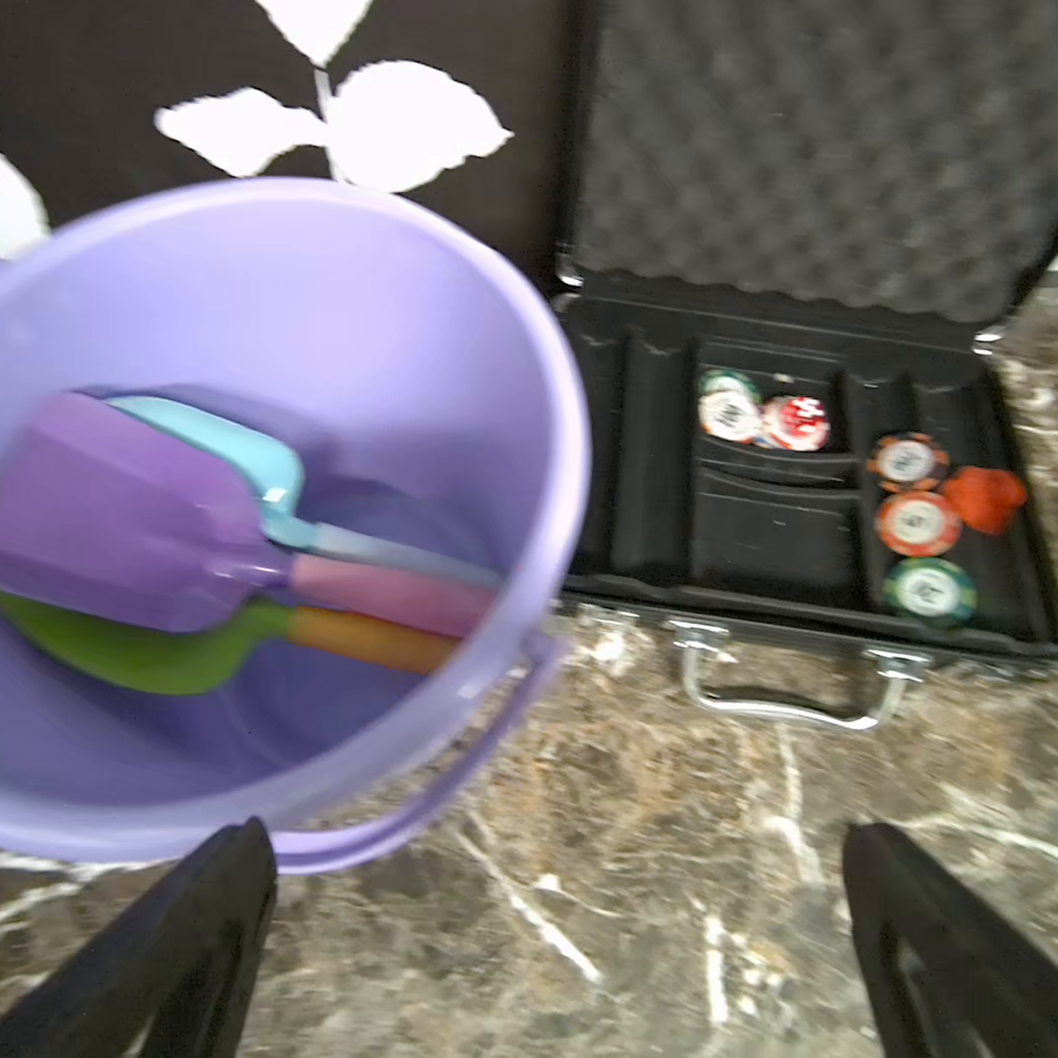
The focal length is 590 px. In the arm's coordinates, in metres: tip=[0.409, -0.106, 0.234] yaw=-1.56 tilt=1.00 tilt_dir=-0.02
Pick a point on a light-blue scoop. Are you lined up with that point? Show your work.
Light-blue scoop: at (260, 457)
Going straight down, the gripper lands at: (528, 873)
Gap right in the image ~ -0.118 m
Gap up in the image ~ 0.142 m
Image right, in the arm's axes = (cos(yaw), sin(yaw)) = (cos(-1.56), sin(-1.56)) = (0.011, -1.000)
Image up, in the arm's axes = (-sin(yaw), cos(yaw)) = (1.000, 0.011)
Move = gap right * image right + gap up * image up = -0.118 * (0.011, -1.000) + 0.142 * (1.000, 0.011) = (0.141, 0.120) m
Goal = tip + move = (0.409, -0.106) + (0.141, 0.120) = (0.550, 0.014) m
Distance to move = sqrt(0.141**2 + 0.120**2) = 0.185 m
Lined up (within 0.02 m)? 0.185 >= 0.02, so no
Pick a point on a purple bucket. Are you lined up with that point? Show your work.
Purple bucket: at (301, 306)
Going straight down, the gripper lands at: (528, 873)
Gap right in the image ~ -0.103 m
Gap up in the image ~ 0.194 m
Image right, in the arm's axes = (cos(yaw), sin(yaw)) = (cos(-1.56), sin(-1.56)) = (0.011, -1.000)
Image up, in the arm's axes = (-sin(yaw), cos(yaw)) = (1.000, 0.011)
Move = gap right * image right + gap up * image up = -0.103 * (0.011, -1.000) + 0.194 * (1.000, 0.011) = (0.193, 0.105) m
Goal = tip + move = (0.409, -0.106) + (0.193, 0.105) = (0.602, -0.001) m
Distance to move = sqrt(0.193**2 + 0.105**2) = 0.220 m
Lined up (within 0.02 m)? 0.220 >= 0.02, so no
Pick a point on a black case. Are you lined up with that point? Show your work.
Black case: at (842, 170)
Going straight down, the gripper lands at: (528, 873)
Gap right in the image ~ 0.172 m
Gap up in the image ~ 0.328 m
Image right, in the arm's axes = (cos(yaw), sin(yaw)) = (cos(-1.56), sin(-1.56)) = (0.011, -1.000)
Image up, in the arm's axes = (-sin(yaw), cos(yaw)) = (1.000, 0.011)
Move = gap right * image right + gap up * image up = 0.172 * (0.011, -1.000) + 0.328 * (1.000, 0.011) = (0.330, -0.168) m
Goal = tip + move = (0.409, -0.106) + (0.330, -0.168) = (0.739, -0.274) m
Distance to move = sqrt(0.330**2 + (-0.168)**2) = 0.370 m
Lined up (within 0.02 m)? 0.370 >= 0.02, so no
